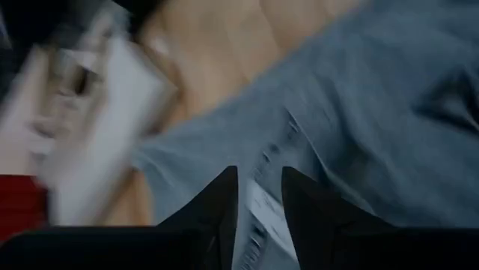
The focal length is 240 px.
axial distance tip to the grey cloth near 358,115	2.7 in
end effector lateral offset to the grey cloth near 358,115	right 2.8 in
